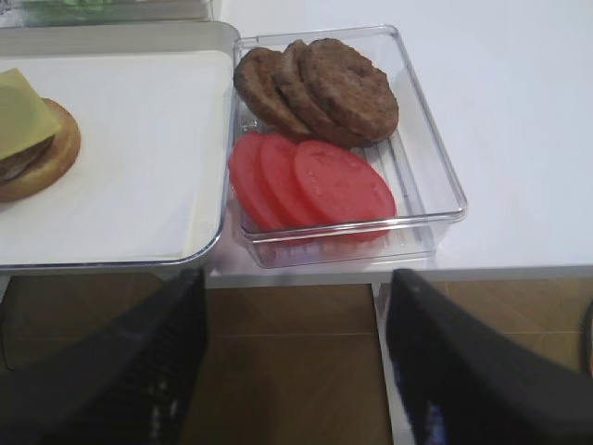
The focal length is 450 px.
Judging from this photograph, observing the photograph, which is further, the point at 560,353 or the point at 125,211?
the point at 560,353

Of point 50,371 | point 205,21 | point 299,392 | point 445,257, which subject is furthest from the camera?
point 299,392

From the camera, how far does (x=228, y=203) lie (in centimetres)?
32.2

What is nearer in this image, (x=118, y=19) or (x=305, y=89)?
(x=305, y=89)

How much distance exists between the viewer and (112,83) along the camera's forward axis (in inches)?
16.04

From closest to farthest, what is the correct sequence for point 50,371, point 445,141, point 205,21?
point 50,371 < point 445,141 < point 205,21

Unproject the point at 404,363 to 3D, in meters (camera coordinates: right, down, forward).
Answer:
(0.025, 0.037, 0.109)

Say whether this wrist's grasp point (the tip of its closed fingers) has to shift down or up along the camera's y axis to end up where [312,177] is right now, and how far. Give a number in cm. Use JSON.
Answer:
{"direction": "up", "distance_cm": 4.5}

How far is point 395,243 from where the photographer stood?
0.30m

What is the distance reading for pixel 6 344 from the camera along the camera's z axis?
109.8 centimetres

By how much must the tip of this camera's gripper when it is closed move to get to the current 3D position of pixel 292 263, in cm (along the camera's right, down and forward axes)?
(-0.4, 1.1, 17.1)

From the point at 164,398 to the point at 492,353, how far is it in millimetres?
64

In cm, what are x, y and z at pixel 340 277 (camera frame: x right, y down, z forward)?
(2.8, 4.6, 30.1)

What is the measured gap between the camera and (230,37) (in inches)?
16.43

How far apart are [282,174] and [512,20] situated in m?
0.33

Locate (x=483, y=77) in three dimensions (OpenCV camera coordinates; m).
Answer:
(0.164, -0.117, 0.405)

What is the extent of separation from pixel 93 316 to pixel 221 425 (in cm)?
42.2

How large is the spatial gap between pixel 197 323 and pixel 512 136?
32.7cm

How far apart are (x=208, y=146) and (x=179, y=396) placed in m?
0.28

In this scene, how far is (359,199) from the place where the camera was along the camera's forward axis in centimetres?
30.0

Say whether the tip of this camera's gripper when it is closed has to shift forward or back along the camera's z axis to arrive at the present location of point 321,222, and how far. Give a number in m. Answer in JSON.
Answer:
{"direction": "forward", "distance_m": 0.147}

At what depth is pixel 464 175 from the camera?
342mm

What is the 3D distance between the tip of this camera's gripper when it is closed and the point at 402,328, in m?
0.03

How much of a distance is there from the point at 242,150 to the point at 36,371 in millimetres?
219

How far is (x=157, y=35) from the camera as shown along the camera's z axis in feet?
1.39

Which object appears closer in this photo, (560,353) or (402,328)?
(402,328)

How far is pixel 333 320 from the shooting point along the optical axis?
3.665 ft
